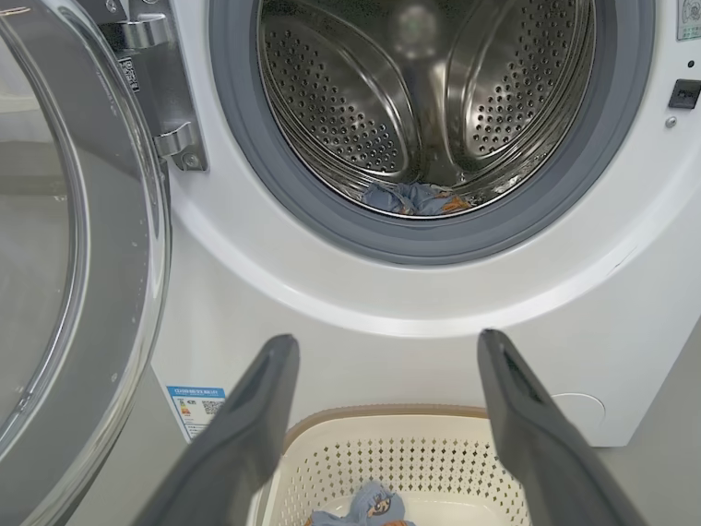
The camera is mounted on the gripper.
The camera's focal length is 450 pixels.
what depth is the spot at column 352, row 270 at
Reply in plain English.
427 millimetres.

I'd like the distance from the camera to the spot at column 689, row 418. Reply in plain English.
Around 575 millimetres.

Is the spot at column 274, row 321 or is the spot at column 610, row 223 the farther one from the camera? Reply in plain English.
The farther one is the spot at column 274, row 321.

What's the range from the camera to the spot at column 647, row 377? Reply in plain English.
Roughly 456 millimetres.

